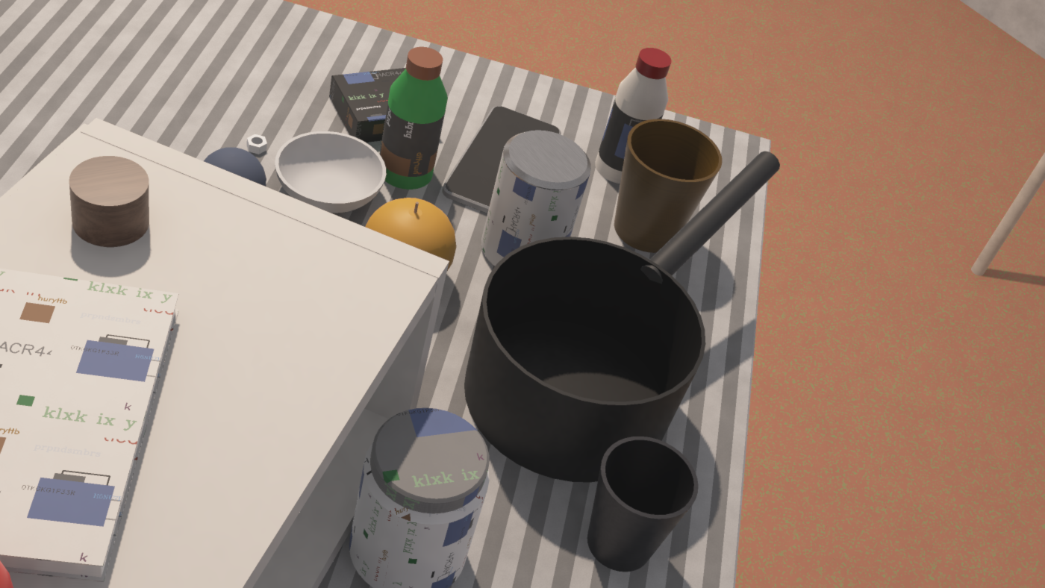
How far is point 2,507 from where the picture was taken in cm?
61.6

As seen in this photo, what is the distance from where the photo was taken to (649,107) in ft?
3.721

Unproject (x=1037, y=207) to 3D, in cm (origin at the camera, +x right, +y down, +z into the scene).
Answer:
(119.7, -20.2, 290.5)

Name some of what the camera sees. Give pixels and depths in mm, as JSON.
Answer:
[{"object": "bottle", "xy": [634, 109], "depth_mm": 1137}, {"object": "cup", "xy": [656, 194], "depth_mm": 1077}]

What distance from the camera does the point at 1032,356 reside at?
2530 millimetres

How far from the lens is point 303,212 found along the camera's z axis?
82.7 cm

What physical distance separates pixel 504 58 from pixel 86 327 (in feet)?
7.433

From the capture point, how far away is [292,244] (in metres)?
0.805

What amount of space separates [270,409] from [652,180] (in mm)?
468

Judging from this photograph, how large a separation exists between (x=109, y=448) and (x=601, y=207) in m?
0.612

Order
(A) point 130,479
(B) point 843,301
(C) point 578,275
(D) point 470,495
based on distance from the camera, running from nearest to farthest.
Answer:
(A) point 130,479, (D) point 470,495, (C) point 578,275, (B) point 843,301

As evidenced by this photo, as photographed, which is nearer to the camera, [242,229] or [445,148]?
[242,229]

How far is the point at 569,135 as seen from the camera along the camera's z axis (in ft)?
4.051

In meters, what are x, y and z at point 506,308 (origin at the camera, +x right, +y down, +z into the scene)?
(-0.013, 0.012, 1.005)

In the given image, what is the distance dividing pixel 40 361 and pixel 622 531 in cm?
39.0

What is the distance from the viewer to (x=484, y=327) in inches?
35.69

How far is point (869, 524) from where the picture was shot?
7.011 ft

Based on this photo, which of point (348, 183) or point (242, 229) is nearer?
point (242, 229)
